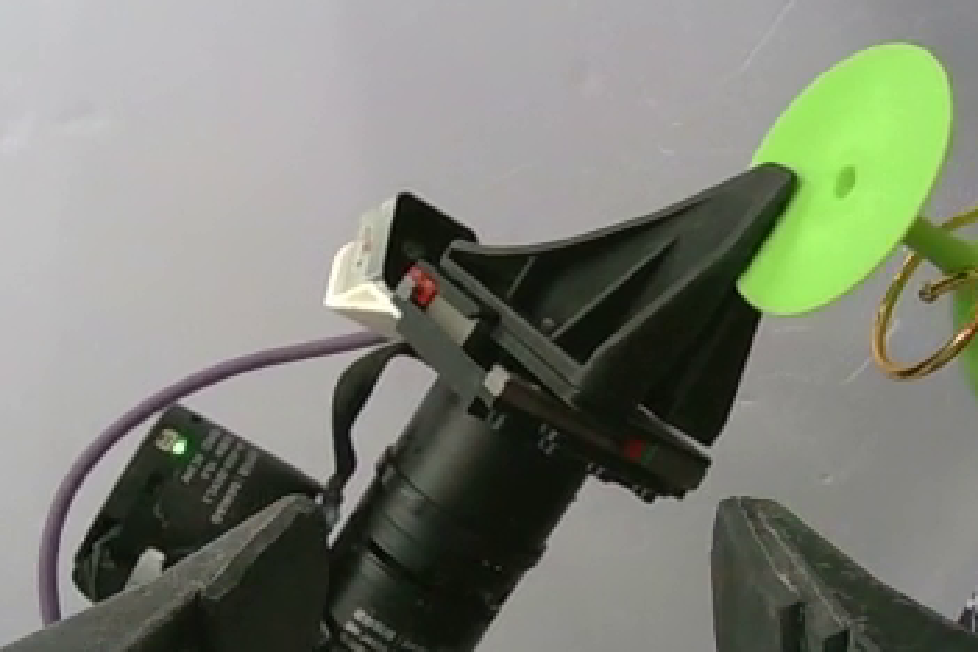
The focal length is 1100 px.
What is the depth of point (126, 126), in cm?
67.4
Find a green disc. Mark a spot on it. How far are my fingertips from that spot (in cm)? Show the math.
Where the fingertips would meet: pixel (516, 518), depth ≈ 14.9 cm
Green disc: pixel (862, 135), depth ≈ 27.7 cm
Forward = object depth - fingertip depth = 27.7 - 14.9 = 12.8 cm
Right of the fingertips ≈ 8.0 cm
Down from the fingertips ≈ -8.2 cm
Distance = √(forward² + right² + down²) = √(12.8² + 8.0² + (-8.2)²) = 17.2 cm
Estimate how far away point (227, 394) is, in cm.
70.7
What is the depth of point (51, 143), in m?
0.67
